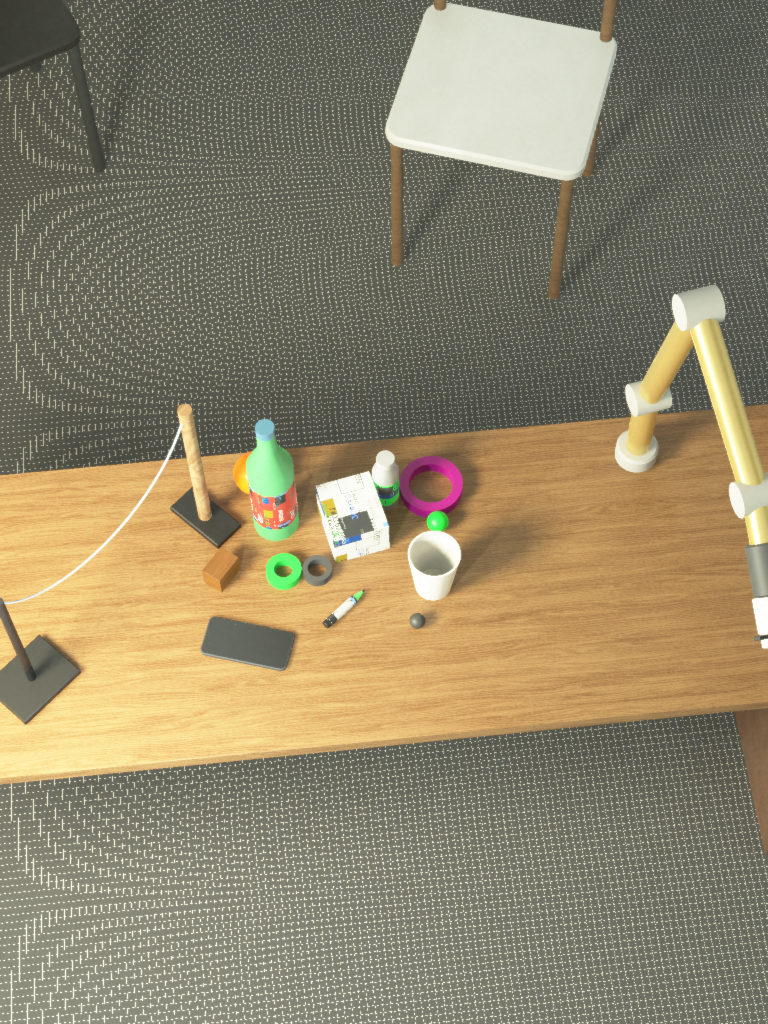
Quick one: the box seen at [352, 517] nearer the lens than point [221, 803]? yes
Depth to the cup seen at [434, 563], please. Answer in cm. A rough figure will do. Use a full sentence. The camera's distance to the cup seen at [434, 563] comes out to 298 cm.
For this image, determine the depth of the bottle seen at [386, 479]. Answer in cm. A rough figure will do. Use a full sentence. The z-distance from the camera to the bottle seen at [386, 479] is 296 cm.
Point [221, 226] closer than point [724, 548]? no
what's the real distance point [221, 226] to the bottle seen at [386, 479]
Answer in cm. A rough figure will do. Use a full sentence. The bottle seen at [386, 479] lies at a distance from point [221, 226] of about 156 cm.
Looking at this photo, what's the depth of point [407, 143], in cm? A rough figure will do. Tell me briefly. The camera is separated from point [407, 143] by 386 cm.
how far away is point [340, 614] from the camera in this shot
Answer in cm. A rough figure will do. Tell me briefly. Along the camera's viewing axis, point [340, 614] is 294 cm out.
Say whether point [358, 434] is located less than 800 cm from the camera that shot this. yes
